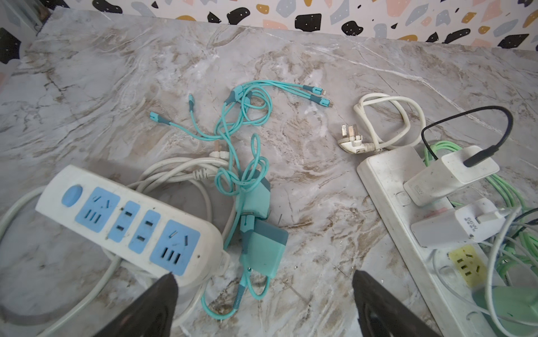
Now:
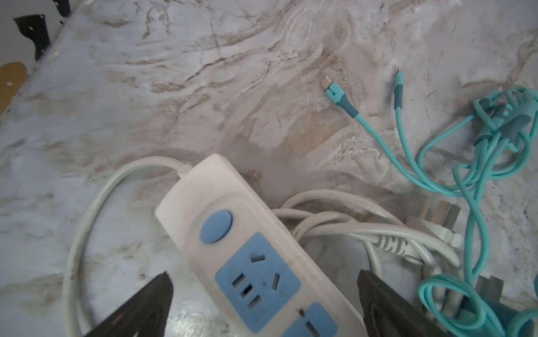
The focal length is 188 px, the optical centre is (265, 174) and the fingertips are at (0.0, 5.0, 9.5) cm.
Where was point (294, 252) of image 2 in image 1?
[115, 186]
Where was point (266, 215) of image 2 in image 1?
[99, 178]
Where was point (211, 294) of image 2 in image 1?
[73, 227]
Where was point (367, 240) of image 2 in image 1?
[188, 178]
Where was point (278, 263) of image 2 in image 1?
[108, 195]
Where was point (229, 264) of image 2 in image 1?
[82, 209]
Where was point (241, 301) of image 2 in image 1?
[90, 222]
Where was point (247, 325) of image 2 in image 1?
[94, 231]
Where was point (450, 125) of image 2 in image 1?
[229, 109]
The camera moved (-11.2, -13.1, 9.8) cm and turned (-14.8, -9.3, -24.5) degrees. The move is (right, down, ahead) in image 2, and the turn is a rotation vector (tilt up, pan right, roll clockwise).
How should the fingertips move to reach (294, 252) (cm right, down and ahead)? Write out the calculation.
In image 1: (115, 186)
Lens distortion: small
Without the rotation = (115, 186) rotated by (14.8, 9.3, 24.5) degrees = (170, 85)
Disparity in y = 85 − 252 = -167 px
Pixels from centre = 85 − 174 = -89 px
Depth = (focal length × move down − pixels from centre × move ahead) / disparity = (188 × (-13.1) − (-89) × 9.8) / (-167) = (-2462.8 − (-872.2)) / (-167) = -1590.6 / (-167) = 9.5 cm
Right of the camera ≈ 1.4 cm
Down from the camera ≈ 3.6 cm
Offset = (right, down, depth) − fingertips = (1.4, 3.6, 9.5) − (0.0, 5.0, 9.5) = (1.4, -1.4, 0.0) cm
Would the fingertips close on that exact spot? maybe
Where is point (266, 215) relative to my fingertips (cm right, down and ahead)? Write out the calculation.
In image 1: (99, 178)
Lens distortion: small
Without the rotation = (99, 178) rotated by (14.8, 9.3, 24.5) degrees = (159, 71)
Disparity in y = 71 − 215 = -144 px
Pixels from centre = 71 − 174 = -103 px
Depth = (focal length × move down − pixels from centre × move ahead) / disparity = (188 × (-13.1) − (-103) × 9.8) / (-144) = (-2462.8 − (-1009.4)) / (-144) = -1453.4 / (-144) = 10.1 cm
Right of the camera ≈ 0.0 cm
Down from the camera ≈ 2.0 cm
Offset = (right, down, depth) − fingertips = (0.0, 2.0, 10.1) − (0.0, 5.0, 9.5) = (0.0, -3.0, 0.6) cm
Would the fingertips close on that exact spot? no
